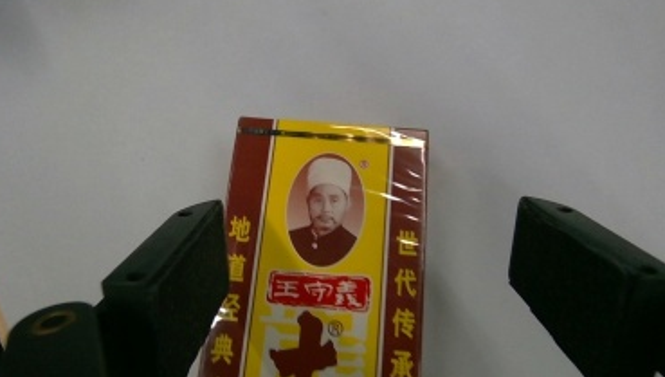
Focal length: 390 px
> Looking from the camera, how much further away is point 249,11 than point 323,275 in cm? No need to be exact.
5 cm
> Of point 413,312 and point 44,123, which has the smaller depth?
point 413,312
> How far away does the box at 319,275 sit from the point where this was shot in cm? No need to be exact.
11 cm
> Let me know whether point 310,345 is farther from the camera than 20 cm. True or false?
false
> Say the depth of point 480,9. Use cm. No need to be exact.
16 cm
